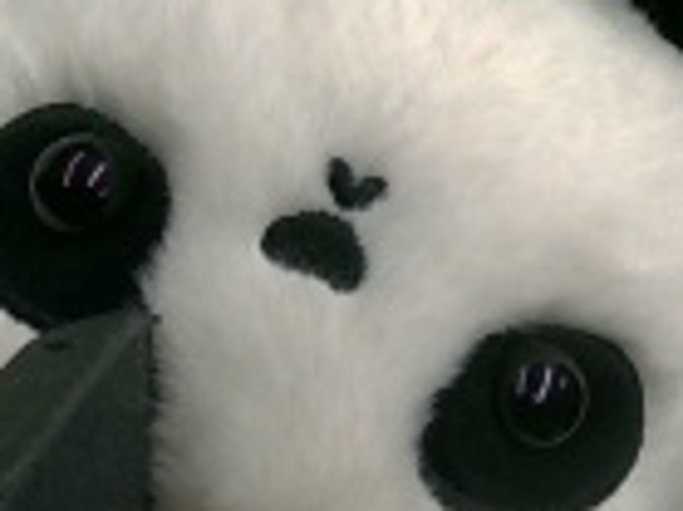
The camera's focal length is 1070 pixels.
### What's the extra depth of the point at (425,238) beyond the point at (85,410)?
Around 22 mm.

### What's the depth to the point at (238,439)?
Around 100 mm.

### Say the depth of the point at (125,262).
Around 107 mm.

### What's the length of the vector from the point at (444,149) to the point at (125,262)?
Around 33 mm.

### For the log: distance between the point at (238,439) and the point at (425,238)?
Around 26 mm.

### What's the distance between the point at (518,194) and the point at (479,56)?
Around 14 mm.

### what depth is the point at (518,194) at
Around 102 mm.

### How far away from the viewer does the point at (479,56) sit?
Around 102 mm.

